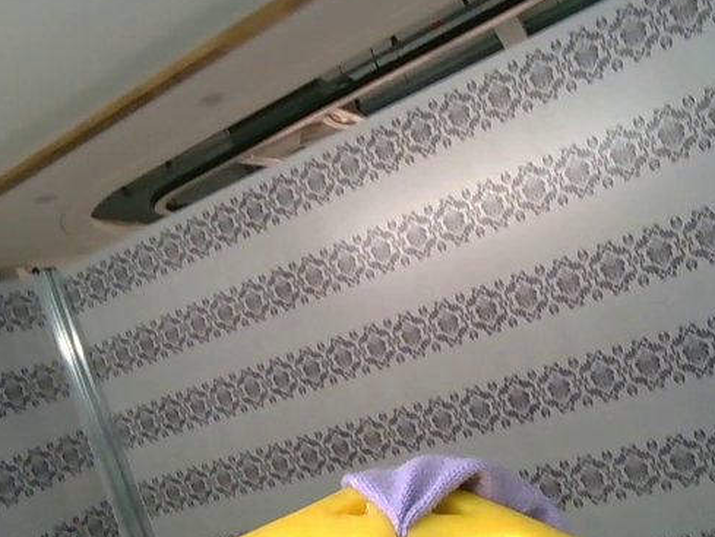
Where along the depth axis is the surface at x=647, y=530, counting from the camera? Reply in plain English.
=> About 73.5 centimeters.
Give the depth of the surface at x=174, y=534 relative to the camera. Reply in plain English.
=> Roughly 105.4 centimeters.
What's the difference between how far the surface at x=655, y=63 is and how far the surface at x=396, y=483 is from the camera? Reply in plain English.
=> Around 60.7 centimeters deeper.
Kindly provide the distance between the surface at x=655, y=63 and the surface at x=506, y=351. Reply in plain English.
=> The distance is about 41.6 centimeters.
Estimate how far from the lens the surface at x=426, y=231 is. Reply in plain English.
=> Approximately 82.9 centimeters.
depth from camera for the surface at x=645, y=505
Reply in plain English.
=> Approximately 73.4 centimeters.
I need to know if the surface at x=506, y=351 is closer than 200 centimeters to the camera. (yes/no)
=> Yes
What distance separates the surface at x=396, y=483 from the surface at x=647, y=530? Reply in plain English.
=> About 82.1 centimeters.
